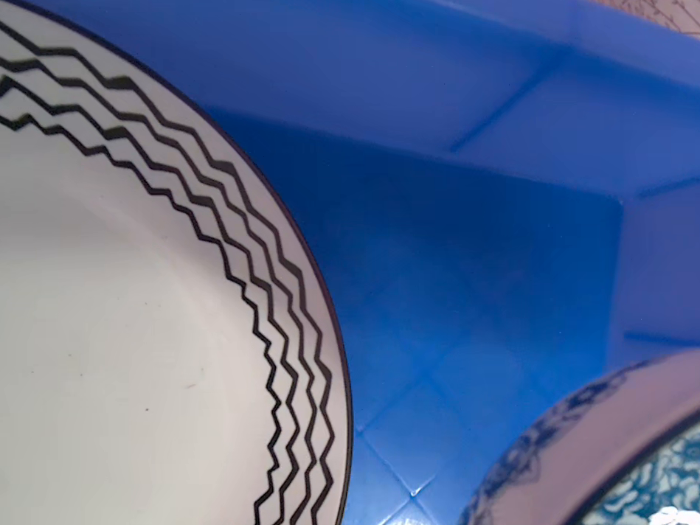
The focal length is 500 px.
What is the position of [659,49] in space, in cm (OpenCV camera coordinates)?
(7.7, -5.0, 11.9)

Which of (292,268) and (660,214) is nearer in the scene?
(292,268)

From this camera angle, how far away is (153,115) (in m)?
0.15

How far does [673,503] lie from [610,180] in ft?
0.43

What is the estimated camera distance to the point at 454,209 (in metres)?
0.21

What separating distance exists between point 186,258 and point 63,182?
0.122ft

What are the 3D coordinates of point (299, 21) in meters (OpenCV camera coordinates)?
(-0.010, -0.052, 0.129)

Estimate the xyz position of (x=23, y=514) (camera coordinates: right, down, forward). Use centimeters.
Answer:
(-9.9, 7.4, 16.6)

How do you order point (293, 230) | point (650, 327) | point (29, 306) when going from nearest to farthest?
1. point (293, 230)
2. point (29, 306)
3. point (650, 327)

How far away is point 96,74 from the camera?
0.15 m

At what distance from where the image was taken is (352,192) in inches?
7.90

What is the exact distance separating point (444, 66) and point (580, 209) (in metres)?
0.12

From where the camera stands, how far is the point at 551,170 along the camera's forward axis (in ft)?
0.65

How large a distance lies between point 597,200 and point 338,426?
6.03 inches

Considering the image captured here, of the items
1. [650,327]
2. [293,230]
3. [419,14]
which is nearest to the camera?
[419,14]

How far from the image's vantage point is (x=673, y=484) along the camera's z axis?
104mm

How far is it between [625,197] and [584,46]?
12.1cm

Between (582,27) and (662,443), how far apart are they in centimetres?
9.6

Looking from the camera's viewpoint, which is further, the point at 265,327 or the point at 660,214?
the point at 660,214

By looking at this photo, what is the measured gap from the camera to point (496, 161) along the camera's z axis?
0.20 metres

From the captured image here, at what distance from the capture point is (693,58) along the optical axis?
12.1 cm

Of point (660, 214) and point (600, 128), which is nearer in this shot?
point (600, 128)

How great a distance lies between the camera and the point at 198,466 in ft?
0.56
